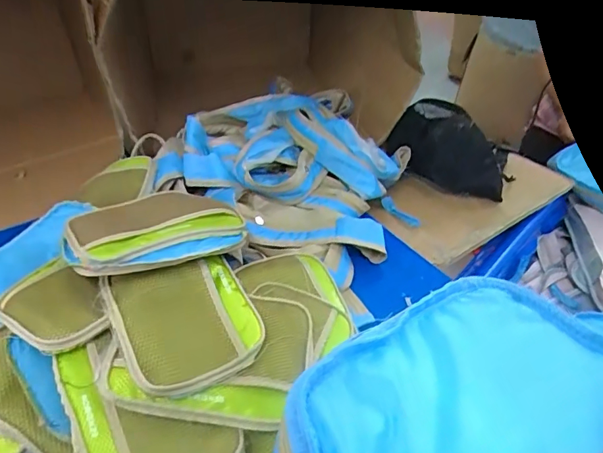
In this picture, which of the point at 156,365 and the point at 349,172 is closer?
the point at 156,365

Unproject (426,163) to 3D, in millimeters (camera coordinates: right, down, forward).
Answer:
(241, -121, 892)

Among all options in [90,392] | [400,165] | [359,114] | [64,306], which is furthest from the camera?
[359,114]

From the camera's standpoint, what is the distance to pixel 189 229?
52.9 centimetres

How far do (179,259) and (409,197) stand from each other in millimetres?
506

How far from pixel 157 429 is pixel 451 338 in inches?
11.86

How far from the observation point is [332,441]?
0.626 ft

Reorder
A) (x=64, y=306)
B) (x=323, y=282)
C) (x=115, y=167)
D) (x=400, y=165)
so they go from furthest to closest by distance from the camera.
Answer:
(x=400, y=165) > (x=115, y=167) > (x=323, y=282) > (x=64, y=306)

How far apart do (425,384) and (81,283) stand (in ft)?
1.323

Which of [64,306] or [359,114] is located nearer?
[64,306]

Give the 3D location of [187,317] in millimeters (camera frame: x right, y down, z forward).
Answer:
(-119, 94, 483)

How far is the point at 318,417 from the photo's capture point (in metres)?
0.195

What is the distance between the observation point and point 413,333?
25.3cm

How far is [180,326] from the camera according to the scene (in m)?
0.480

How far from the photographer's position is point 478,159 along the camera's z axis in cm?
86.4

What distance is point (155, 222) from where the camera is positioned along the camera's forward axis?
538 mm

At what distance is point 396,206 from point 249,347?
1.590 feet

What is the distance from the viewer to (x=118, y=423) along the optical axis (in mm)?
416

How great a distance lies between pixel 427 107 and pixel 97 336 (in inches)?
31.15

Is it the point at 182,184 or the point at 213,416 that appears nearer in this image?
the point at 213,416

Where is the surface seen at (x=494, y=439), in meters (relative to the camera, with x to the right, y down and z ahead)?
(0.087, 0.095, 0.207)

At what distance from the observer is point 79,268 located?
0.452 m

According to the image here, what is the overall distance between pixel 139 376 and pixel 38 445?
110 mm
